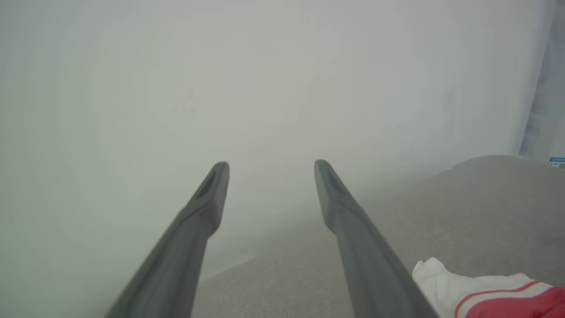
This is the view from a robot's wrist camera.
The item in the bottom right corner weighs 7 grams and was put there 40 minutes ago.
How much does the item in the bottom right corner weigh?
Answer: It weighs 7 grams.
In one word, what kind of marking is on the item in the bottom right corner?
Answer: Stripe
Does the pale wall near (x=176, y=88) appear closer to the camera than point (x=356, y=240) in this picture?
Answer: No.
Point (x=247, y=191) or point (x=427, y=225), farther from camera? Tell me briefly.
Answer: Looks like point (x=247, y=191).
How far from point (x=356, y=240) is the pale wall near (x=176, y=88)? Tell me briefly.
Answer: Close to 44.9 cm.
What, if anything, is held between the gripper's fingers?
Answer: Nothing is held between the gripper's fingers.
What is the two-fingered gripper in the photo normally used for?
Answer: It is normally used for grasping and picking up objects.
